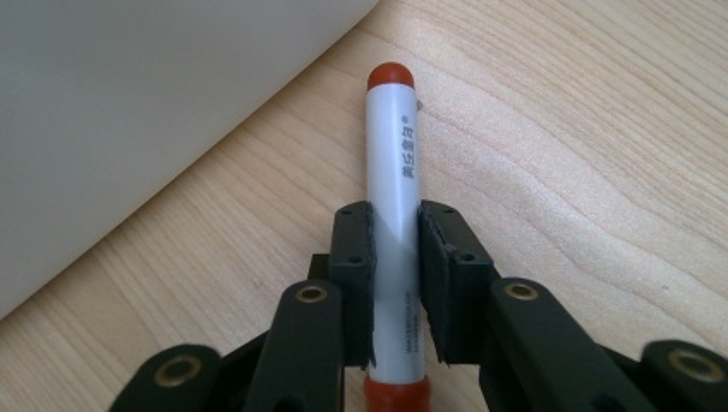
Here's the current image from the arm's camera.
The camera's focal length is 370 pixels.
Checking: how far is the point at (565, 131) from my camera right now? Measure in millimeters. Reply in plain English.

Looking through the camera, the point at (565, 131) is about 117 millimeters away.

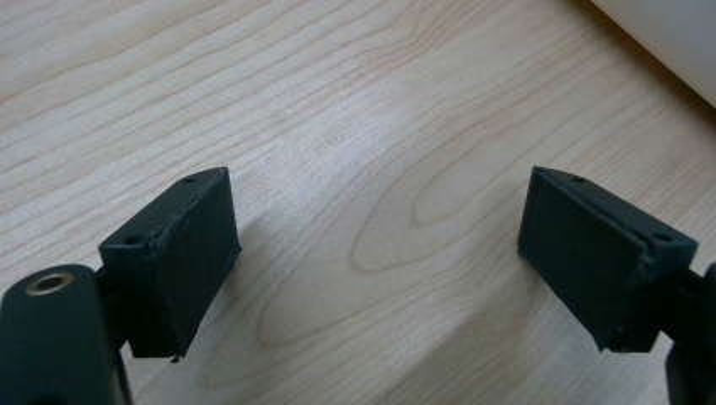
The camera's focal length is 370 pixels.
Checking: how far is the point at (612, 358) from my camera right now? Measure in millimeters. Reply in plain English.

Looking through the camera, the point at (612, 358) is about 95 millimeters away.

